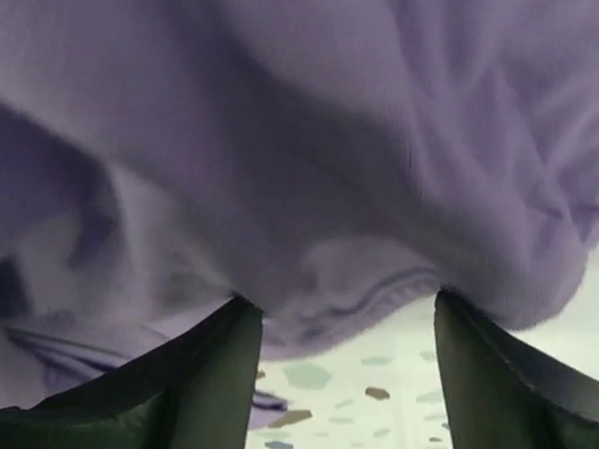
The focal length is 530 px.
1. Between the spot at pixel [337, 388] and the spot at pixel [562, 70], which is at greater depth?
The farther one is the spot at pixel [337, 388].
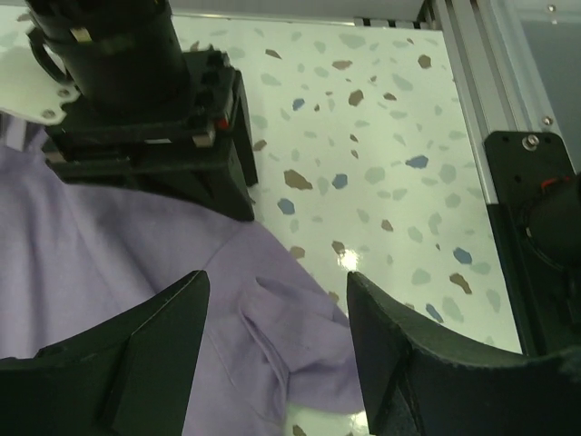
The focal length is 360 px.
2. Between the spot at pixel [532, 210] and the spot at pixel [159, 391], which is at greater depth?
The farther one is the spot at pixel [532, 210].
